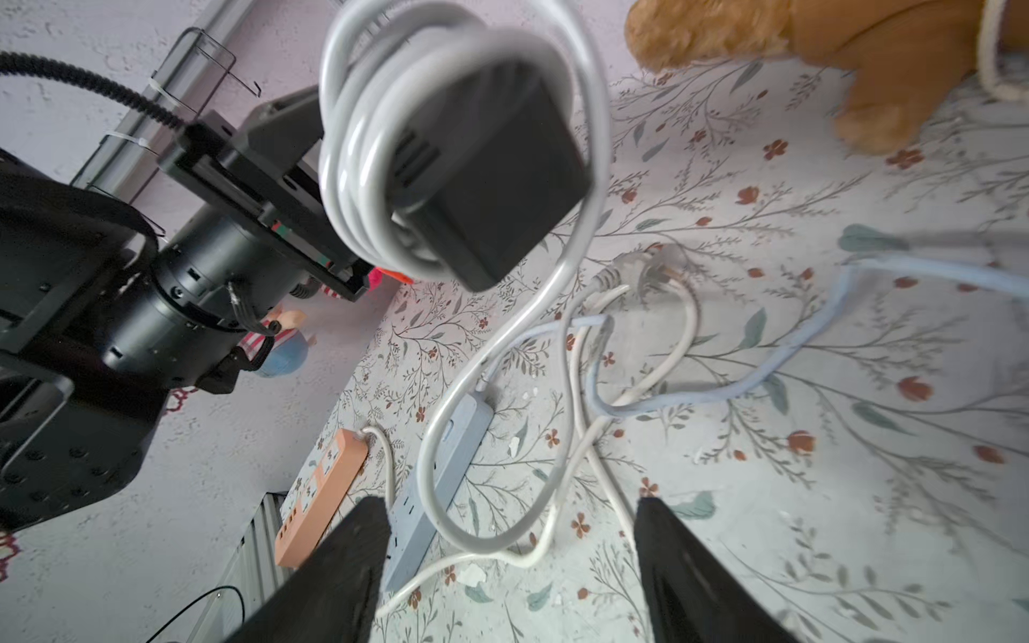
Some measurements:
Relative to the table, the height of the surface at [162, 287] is 25.7 cm.
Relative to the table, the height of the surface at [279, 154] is 24.8 cm.
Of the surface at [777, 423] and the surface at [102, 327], the surface at [777, 423] is lower.
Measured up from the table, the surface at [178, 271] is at 25.5 cm.
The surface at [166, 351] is 24.2 cm above the table.
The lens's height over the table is 25.3 cm.
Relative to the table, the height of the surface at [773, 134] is 0.0 cm.
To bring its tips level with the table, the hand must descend 17.0 cm.
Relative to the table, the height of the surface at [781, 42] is 4.1 cm.
